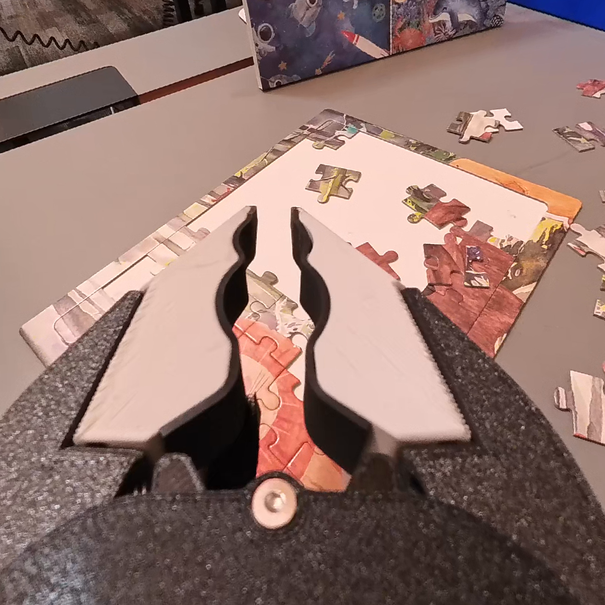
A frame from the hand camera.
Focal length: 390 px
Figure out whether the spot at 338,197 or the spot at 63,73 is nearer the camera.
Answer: the spot at 338,197
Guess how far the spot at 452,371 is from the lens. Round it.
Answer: around 8 cm
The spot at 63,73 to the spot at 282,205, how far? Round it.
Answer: around 36 cm
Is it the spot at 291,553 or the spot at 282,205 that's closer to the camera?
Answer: the spot at 291,553
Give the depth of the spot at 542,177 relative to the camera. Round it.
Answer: around 29 cm
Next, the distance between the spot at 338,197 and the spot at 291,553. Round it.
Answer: around 26 cm
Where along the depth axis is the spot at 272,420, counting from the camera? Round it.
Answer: around 20 cm
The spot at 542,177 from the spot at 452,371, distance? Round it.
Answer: around 27 cm
